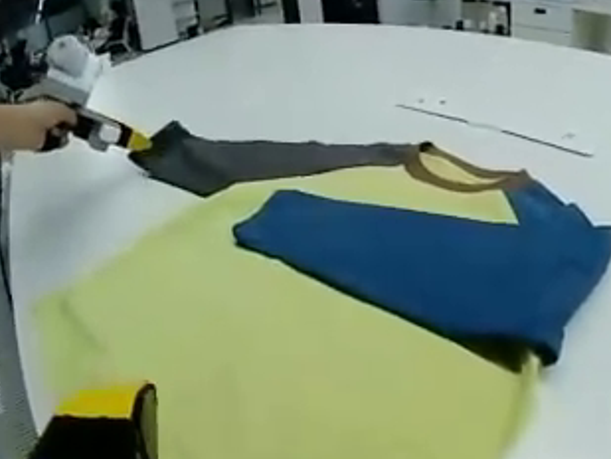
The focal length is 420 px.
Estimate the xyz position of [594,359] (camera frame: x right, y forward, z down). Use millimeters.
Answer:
(172, 202, 84)

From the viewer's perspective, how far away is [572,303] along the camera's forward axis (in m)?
0.22

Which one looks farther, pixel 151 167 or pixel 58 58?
pixel 151 167

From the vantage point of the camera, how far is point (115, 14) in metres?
5.13

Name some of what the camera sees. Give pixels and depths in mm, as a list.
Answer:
- thin pale strip [493, 123]: 492 mm

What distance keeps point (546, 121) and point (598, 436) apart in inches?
17.39

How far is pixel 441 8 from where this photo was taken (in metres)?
2.69

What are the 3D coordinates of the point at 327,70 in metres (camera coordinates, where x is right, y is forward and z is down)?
(0.038, 0.830, -0.332)

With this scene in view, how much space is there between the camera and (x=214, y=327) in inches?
11.50

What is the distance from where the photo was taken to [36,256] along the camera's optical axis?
0.43m

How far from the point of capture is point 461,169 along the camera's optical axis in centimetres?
40.1

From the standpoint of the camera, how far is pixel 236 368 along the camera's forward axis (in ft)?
0.85

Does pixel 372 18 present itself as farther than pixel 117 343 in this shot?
Yes

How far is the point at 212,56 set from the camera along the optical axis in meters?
1.23

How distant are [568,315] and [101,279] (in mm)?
381

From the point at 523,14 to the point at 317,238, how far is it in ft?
7.48

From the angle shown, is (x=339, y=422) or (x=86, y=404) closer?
(x=86, y=404)

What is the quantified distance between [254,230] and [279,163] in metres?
0.13
